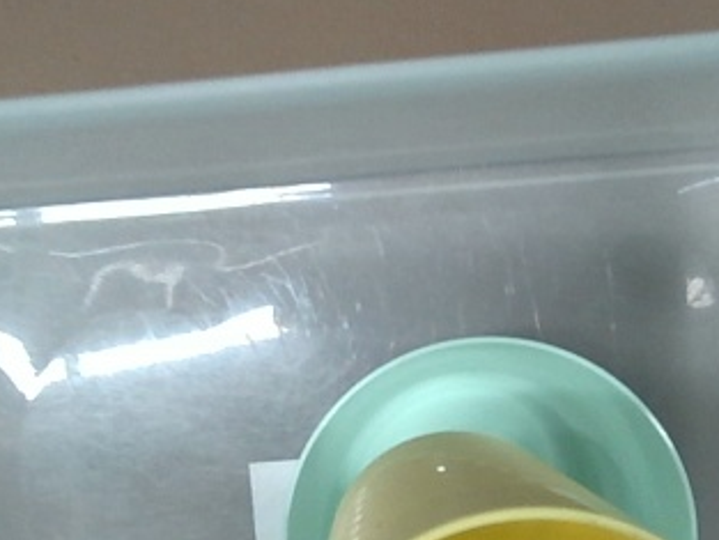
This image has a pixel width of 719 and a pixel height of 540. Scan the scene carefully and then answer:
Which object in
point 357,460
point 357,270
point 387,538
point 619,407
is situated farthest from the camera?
point 357,270

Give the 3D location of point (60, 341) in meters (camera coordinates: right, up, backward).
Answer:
(-0.103, -0.025, -0.306)

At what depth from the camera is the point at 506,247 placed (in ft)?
0.993

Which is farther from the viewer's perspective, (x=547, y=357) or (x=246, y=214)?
(x=246, y=214)

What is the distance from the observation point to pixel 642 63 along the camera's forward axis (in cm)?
20.7

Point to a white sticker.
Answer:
(269, 508)

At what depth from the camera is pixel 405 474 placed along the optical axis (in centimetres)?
18.9

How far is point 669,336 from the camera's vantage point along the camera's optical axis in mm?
299

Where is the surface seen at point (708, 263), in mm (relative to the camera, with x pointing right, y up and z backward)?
(117, 2, -300)

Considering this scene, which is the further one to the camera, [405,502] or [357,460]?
[357,460]

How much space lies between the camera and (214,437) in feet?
0.992

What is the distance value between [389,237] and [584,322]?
7.2cm

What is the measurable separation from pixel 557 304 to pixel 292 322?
9.0 cm

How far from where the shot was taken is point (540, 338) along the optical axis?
0.301 metres

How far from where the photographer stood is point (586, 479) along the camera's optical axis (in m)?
0.282

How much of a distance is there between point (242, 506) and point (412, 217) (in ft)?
0.377

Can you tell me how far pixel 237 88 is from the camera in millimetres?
204

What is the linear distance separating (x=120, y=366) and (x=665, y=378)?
18.6 centimetres
